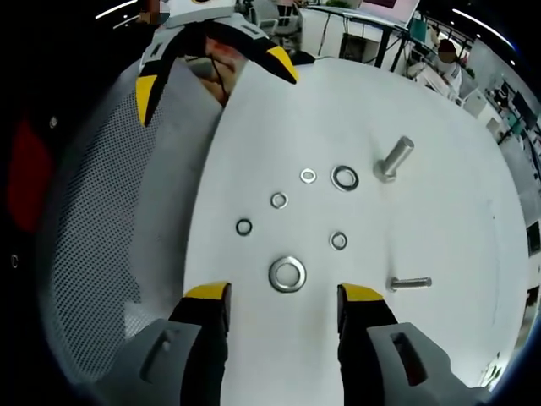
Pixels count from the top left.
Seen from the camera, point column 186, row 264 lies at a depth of 16 cm.
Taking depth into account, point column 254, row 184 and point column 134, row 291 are 18 cm apart.
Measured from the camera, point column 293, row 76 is 14 cm away.
